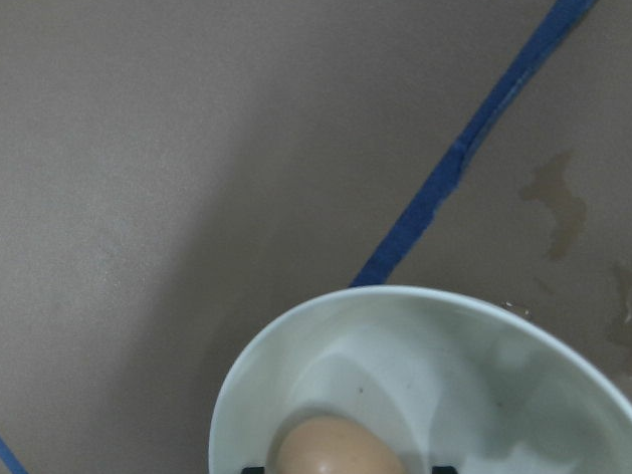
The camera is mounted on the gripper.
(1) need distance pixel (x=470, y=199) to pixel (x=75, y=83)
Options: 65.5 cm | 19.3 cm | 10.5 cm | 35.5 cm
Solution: 19.3 cm
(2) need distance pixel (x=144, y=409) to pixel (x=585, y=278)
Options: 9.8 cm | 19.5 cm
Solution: 19.5 cm
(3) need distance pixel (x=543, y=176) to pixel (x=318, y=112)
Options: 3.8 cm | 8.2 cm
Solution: 8.2 cm
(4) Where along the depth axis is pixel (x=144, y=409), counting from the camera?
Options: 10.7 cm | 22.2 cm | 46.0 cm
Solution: 22.2 cm
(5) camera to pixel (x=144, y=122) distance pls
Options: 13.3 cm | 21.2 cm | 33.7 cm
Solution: 21.2 cm
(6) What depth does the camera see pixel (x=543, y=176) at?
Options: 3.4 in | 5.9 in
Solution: 5.9 in
